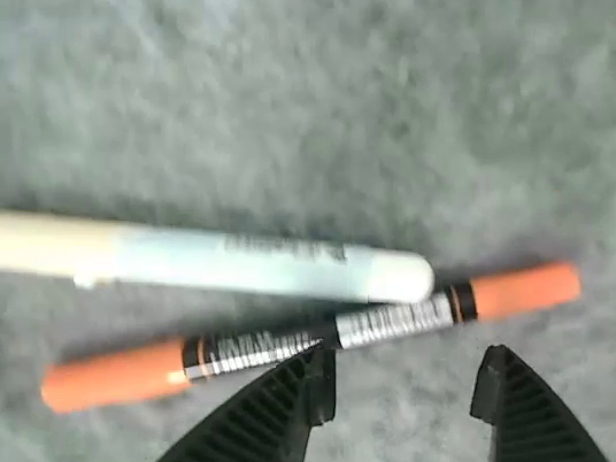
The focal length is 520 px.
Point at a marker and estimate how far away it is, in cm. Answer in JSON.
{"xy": [156, 370], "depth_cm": 13.6}
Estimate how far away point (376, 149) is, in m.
0.12
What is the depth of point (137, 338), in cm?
14.3
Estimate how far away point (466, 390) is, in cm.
15.6
